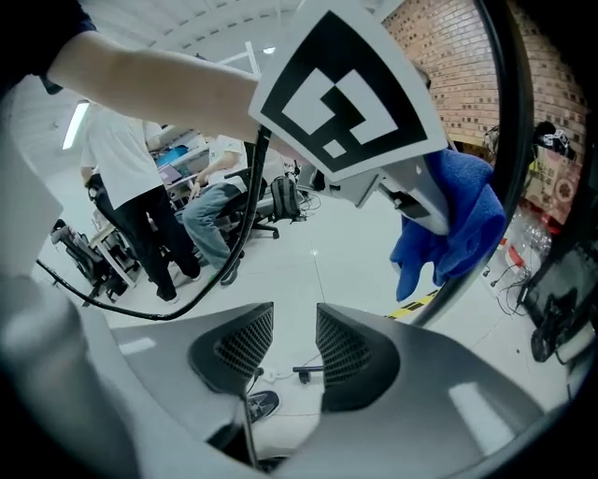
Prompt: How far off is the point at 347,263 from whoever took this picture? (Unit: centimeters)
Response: 82.5 cm

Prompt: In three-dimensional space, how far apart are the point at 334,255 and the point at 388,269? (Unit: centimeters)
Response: 33.4 cm

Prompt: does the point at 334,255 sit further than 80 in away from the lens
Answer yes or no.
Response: no

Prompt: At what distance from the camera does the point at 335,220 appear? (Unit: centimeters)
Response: 124.8 cm

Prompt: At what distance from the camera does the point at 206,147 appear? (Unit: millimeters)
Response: 1266 mm

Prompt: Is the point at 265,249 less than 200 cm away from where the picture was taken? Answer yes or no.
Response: yes

